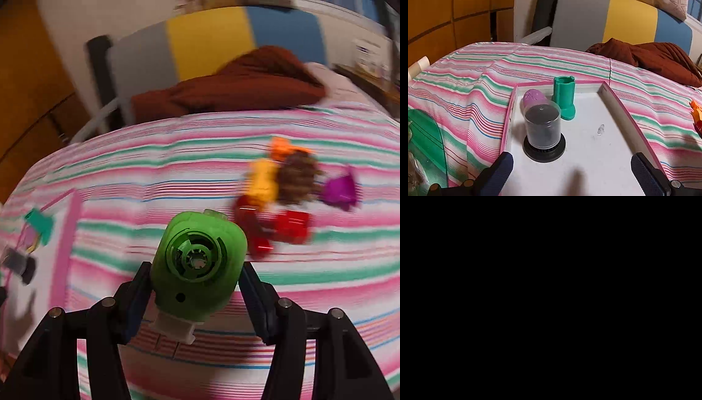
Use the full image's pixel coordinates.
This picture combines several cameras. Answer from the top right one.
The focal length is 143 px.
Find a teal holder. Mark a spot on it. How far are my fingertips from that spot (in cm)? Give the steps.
Where the fingertips would meet: pixel (571, 147), depth ≈ 13.1 cm
Teal holder: pixel (565, 97), depth ≈ 23.6 cm
Ahead = object depth − fingertip depth = 23.6 − 13.1 = 10.5 cm
Right of the fingertips ≈ -1.0 cm
Down from the fingertips ≈ -5.7 cm
Distance = √(ahead² + right² + down²) = √(10.5² + (-1.0)² + (-5.7)²) = 12.0 cm
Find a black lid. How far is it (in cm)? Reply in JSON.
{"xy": [544, 156], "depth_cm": 17.2}
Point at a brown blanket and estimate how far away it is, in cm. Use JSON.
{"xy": [649, 58], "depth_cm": 49.2}
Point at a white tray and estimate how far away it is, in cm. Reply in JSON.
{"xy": [610, 97], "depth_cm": 27.3}
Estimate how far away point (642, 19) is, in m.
0.783
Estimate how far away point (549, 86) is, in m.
0.279
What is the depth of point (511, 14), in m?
1.064
